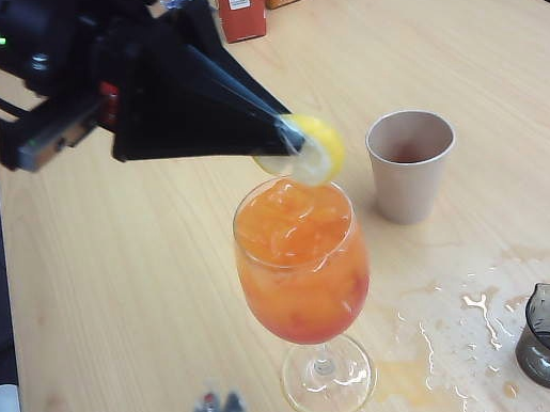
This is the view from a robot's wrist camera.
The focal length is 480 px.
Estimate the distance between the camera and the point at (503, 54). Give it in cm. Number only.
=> 65.1
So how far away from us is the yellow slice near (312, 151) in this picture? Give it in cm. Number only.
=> 22.8
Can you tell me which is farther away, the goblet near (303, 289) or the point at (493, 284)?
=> point at (493, 284)
